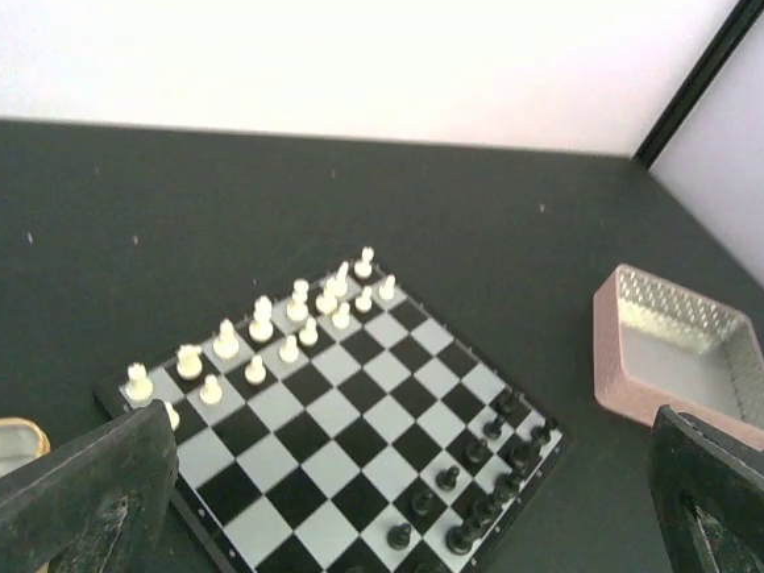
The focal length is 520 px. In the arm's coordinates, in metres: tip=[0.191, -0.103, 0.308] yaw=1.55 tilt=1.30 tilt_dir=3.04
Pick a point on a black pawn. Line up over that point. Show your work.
Black pawn: at (398, 536)
Going straight down, the gripper lands: below the picture
Gap right in the picture ≈ 0.068 m
Gap up in the picture ≈ 0.082 m
Picture right, in the arm's axes = (cos(yaw), sin(yaw)) = (cos(1.55), sin(1.55)) = (0.021, 1.000)
Picture up, in the arm's axes = (-sin(yaw), cos(yaw)) = (-1.000, 0.021)
Move = gap right × picture right + gap up × picture up = 0.068 × (0.021, 1.000) + 0.082 × (-1.000, 0.021) = (-0.081, 0.070) m
Goal = tip + move = (0.191, -0.103) + (-0.081, 0.070) = (0.110, -0.033) m
Distance to move = √((-0.081)² + 0.070²) = 0.107 m
Already lined up (within 0.02 m)? 0.107 ≥ 0.02, so no
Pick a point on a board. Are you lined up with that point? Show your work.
Board: at (307, 461)
Going straight down, the gripper lands: below the picture
Gap right in the picture ≈ 0.001 m
Gap up in the picture ≈ 0.130 m
Picture right, in the arm's axes = (cos(yaw), sin(yaw)) = (cos(1.55), sin(1.55)) = (0.021, 1.000)
Picture up, in the arm's axes = (-sin(yaw), cos(yaw)) = (-1.000, 0.021)
Move = gap right × picture right + gap up × picture up = 0.001 × (0.021, 1.000) + 0.130 × (-1.000, 0.021) = (-0.130, 0.004) m
Goal = tip + move = (0.191, -0.103) + (-0.130, 0.004) = (0.061, -0.099) m
Distance to move = √((-0.130)² + 0.004²) = 0.130 m
Lined up (within 0.02 m)? 0.130 ≥ 0.02, so no
